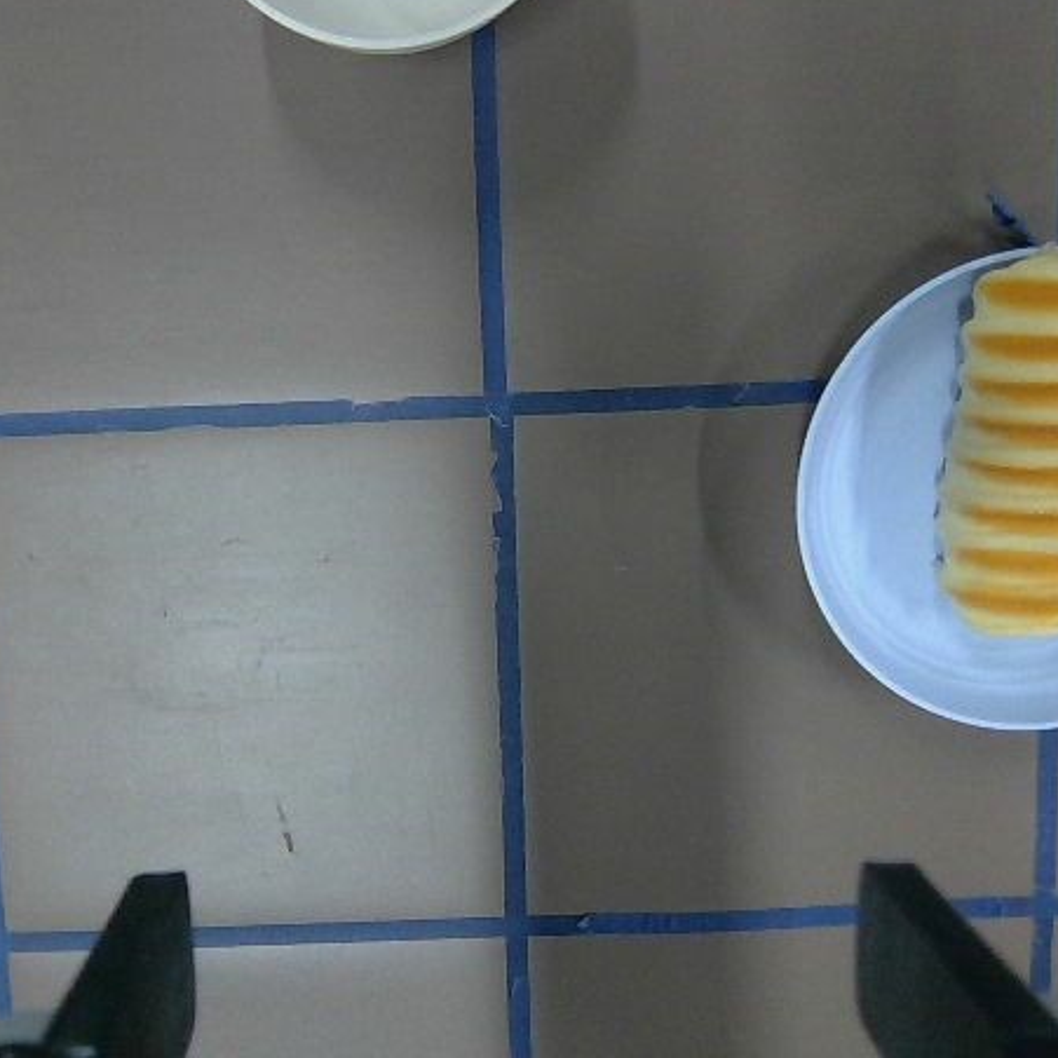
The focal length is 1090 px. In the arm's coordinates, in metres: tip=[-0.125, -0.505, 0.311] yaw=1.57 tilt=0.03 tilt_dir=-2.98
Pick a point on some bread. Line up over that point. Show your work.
Bread: pixel (1028, 493)
Where the gripper would land: (471, 568)
Gap right in the picture ≈ 0.219 m
Gap up in the picture ≈ 0.032 m
Picture right, in the arm's axes = (cos(yaw), sin(yaw)) = (cos(1.57), sin(1.57)) = (0.001, 1.000)
Picture up, in the arm's axes = (-sin(yaw), cos(yaw)) = (-1.000, 0.001)
Move = gap right × picture right + gap up × picture up = 0.219 × (0.001, 1.000) + 0.032 × (-1.000, 0.001) = (-0.032, 0.219) m
Target = tip + move = (-0.125, -0.505) + (-0.032, 0.219) = (-0.157, -0.286) m
Distance to move = √((-0.032)² + 0.219²) = 0.221 m
Lined up to begin with (within 0.02 m)? 0.221 ≥ 0.02, so no
